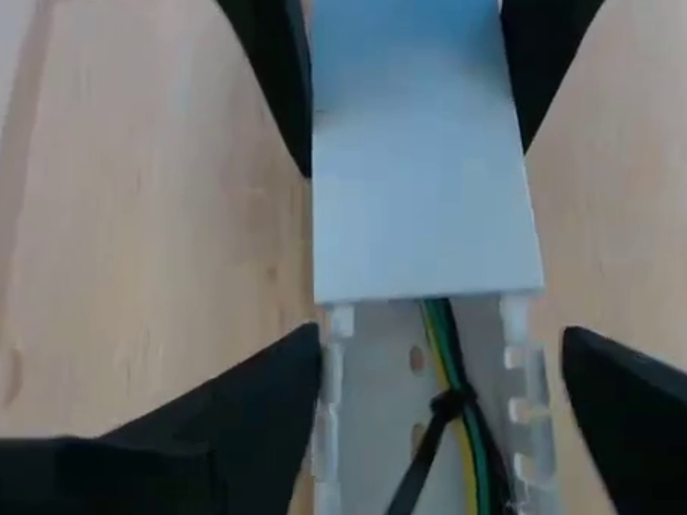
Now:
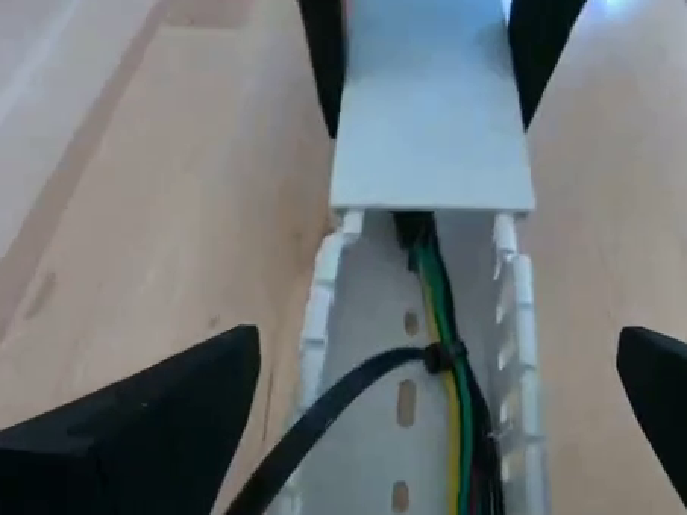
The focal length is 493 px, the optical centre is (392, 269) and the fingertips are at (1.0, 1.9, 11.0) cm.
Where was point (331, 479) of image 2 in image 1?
out of view
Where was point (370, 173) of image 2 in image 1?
[357, 258]
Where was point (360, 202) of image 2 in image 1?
[348, 296]
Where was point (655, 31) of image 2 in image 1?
out of view
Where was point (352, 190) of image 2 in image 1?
[338, 286]
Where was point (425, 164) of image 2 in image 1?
[413, 236]
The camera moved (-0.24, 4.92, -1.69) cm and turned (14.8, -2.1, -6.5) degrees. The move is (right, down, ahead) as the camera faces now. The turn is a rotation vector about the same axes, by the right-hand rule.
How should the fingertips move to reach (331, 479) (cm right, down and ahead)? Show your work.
Match in image 1: out of view, so can't triangulate
Estimated depth ≈ 12.8 cm
Right of the camera = (x − centre x) × depth / focal length = (331 − 392) × 12.8 / 493 = -1.6 cm
Down from the camera = (y − centre y) × depth / focal length = (479 − 269) × 12.8 / 493 = 5.5 cm
From the fingertips = (right, down, depth) − fingertips = (-1.6, 5.5, 12.8) − (1.0, 1.9, 11.0) = (-2.6, 3.6, 1.8) cm
Between the fingers? no
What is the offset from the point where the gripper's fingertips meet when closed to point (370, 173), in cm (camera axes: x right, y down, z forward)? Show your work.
Match in image 1: (357, 258)
Lens distortion: small
Without the rotation = (357, 258) rotated by (-14.8, 2.1, 6.5) degrees = (369, 384)
Parallax in y = 384 − 173 = 211 px
Pixels from centre = 384 − 269 = 115 px
Depth = (focal length × move down − pixels from centre × move ahead) / parallax = (493 × 4.92 − 115 × (-1.69)) / 211 = (2425.56 − (-194.35)) / 211 = 2619.91 / 211 = 12.4 cm
Right of the camera = (x − centre x) × depth / focal length = (370 − 392) × 12.4 / 493 = -0.6 cm
Down from the camera = (y − centre y) × depth / focal length = (173 − 269) × 12.4 / 493 = -2.4 cm
From the fingertips = (right, down, depth) − fingertips = (-0.6, -2.4, 12.4) − (1.0, 1.9, 11.0) = (-1.6, -4.3, 1.4) cm
Between the fingers? no
